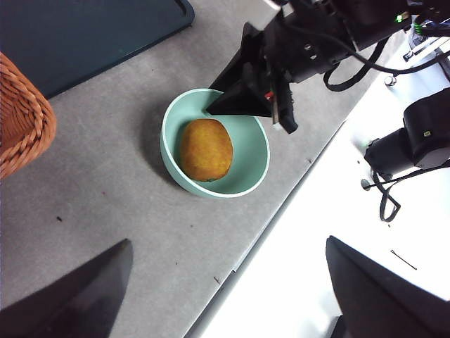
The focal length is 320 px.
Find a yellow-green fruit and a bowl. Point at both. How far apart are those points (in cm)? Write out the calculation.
Yellow-green fruit: pixel (207, 147), depth ≈ 32.5 cm
Bowl: pixel (246, 175), depth ≈ 34.7 cm
Offset in the image plane ≈ 5.1 cm
Depth offset = 34.7 − 32.5 = 2.2 cm
Distance = √(offset in the image plane² + depth offset²) = √(5.1² + 2.2²) = 5.6 cm
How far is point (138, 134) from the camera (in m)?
0.341
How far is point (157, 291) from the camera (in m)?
0.295
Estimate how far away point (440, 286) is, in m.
0.495
